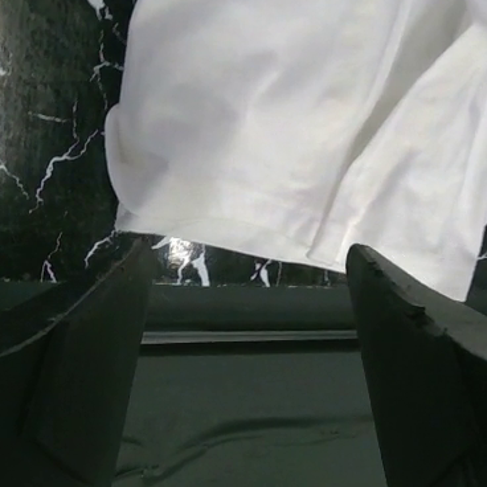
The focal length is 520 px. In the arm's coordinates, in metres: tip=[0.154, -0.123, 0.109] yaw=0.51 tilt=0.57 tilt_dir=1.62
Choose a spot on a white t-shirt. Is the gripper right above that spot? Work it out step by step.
White t-shirt: pixel (357, 37)
Going straight down, the gripper lands at: (190, 154)
Gap right in the picture ≈ 0.082 m
Gap up in the picture ≈ 0.053 m
Picture right, in the arm's axes = (cos(yaw), sin(yaw)) = (cos(0.51), sin(0.51)) = (0.873, 0.488)
Picture up, in the arm's axes = (-sin(yaw), cos(yaw)) = (-0.488, 0.873)
Move = gap right · picture right + gap up · picture up = 0.082 · (0.873, 0.488) + 0.053 · (-0.488, 0.873) = (0.046, 0.086) m
Target = tip + move = (0.154, -0.123) + (0.046, 0.086) = (0.200, -0.037) m
Distance to move = √(0.046² + 0.086²) = 0.098 m
Lined up (within 0.02 m)? 0.098 ≥ 0.02, so no
